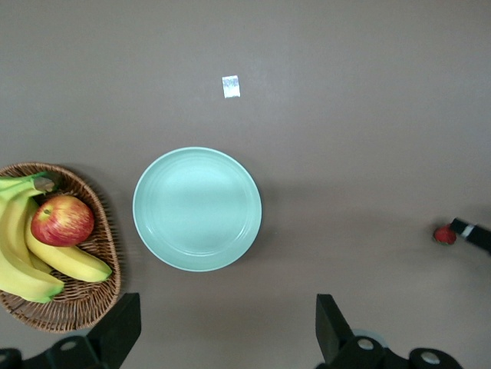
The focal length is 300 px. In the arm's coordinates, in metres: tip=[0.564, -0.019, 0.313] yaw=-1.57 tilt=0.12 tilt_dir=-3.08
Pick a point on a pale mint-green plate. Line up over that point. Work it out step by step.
Pale mint-green plate: pixel (196, 200)
Where the gripper would land: (239, 186)
Error right in the picture ≈ -0.070 m
Error up in the picture ≈ -0.021 m
Picture right, in the arm's axes = (cos(yaw), sin(yaw)) = (cos(-1.57), sin(-1.57)) = (0.001, -1.000)
Picture up, in the arm's axes = (-sin(yaw), cos(yaw)) = (1.000, 0.001)
Move = error right × picture right + error up × picture up = -0.070 × (0.001, -1.000) + (-0.021) × (1.000, 0.001) = (-0.021, 0.070) m
Goal = tip + move = (0.564, -0.019) + (-0.021, 0.070) = (0.543, 0.051) m
Distance to move = √((-0.021)² + 0.070²) = 0.073 m
Already lined up (within 0.02 m)? 0.073 ≥ 0.02, so no
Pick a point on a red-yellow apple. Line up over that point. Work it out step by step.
Red-yellow apple: pixel (64, 219)
Where the gripper would land: (239, 186)
Error right in the picture ≈ -0.242 m
Error up in the picture ≈ -0.026 m
Picture right, in the arm's axes = (cos(yaw), sin(yaw)) = (cos(-1.57), sin(-1.57)) = (0.001, -1.000)
Picture up, in the arm's axes = (-sin(yaw), cos(yaw)) = (1.000, 0.001)
Move = error right × picture right + error up × picture up = -0.242 × (0.001, -1.000) + (-0.026) × (1.000, 0.001) = (-0.026, 0.242) m
Goal = tip + move = (0.564, -0.019) + (-0.026, 0.242) = (0.538, 0.223) m
Distance to move = √((-0.026)² + 0.242²) = 0.243 m
Already lined up (within 0.02 m)? 0.243 ≥ 0.02, so no
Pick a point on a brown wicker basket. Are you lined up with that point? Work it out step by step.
Brown wicker basket: pixel (82, 304)
Where the gripper would land: (239, 186)
Error right in the picture ≈ -0.269 m
Error up in the picture ≈ -0.191 m
Picture right, in the arm's axes = (cos(yaw), sin(yaw)) = (cos(-1.57), sin(-1.57)) = (0.001, -1.000)
Picture up, in the arm's axes = (-sin(yaw), cos(yaw)) = (1.000, 0.001)
Move = error right × picture right + error up × picture up = -0.269 × (0.001, -1.000) + (-0.191) × (1.000, 0.001) = (-0.191, 0.269) m
Goal = tip + move = (0.564, -0.019) + (-0.191, 0.269) = (0.373, 0.250) m
Distance to move = √((-0.191)² + 0.269²) = 0.330 m
Lined up (within 0.02 m)? 0.330 ≥ 0.02, so no
